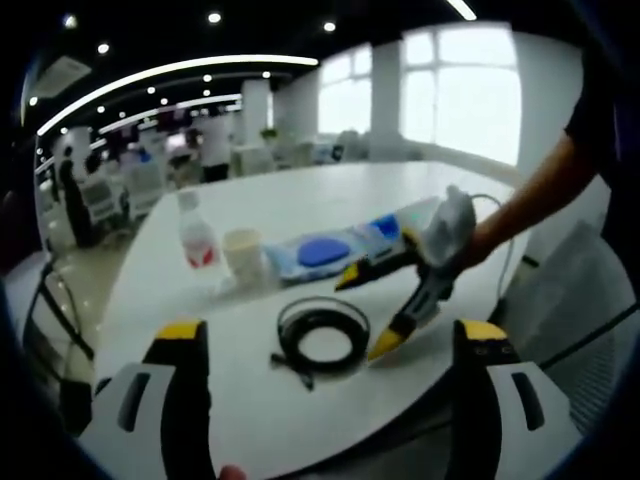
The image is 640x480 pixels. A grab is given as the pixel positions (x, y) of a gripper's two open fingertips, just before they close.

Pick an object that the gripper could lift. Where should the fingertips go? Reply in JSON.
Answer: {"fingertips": [[219, 259], [267, 249]]}

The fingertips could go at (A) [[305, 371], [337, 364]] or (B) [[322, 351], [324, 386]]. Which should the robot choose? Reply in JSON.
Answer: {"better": "B", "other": "too_narrow"}

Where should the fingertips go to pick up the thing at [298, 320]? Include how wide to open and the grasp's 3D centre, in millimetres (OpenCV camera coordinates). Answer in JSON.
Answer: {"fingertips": [[318, 354], [324, 381]], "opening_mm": 38, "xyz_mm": [-8, 151, 209]}

